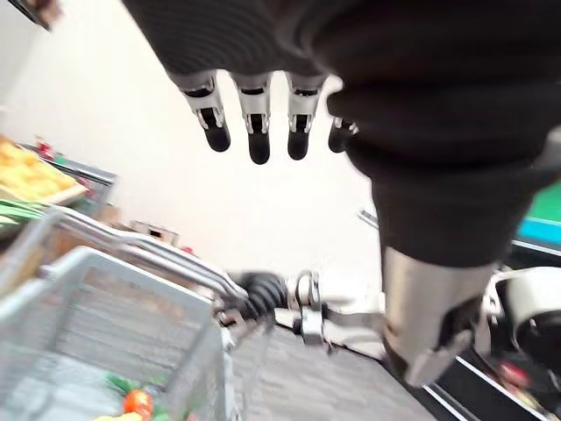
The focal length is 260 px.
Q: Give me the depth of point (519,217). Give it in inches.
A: 3.5 in
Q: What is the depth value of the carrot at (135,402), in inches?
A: 17.3 in
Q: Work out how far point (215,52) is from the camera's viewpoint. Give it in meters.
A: 0.079 m
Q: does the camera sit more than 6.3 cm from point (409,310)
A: yes
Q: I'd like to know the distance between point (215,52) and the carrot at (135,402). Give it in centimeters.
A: 55.6 cm
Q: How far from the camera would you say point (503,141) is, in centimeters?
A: 6.4 cm
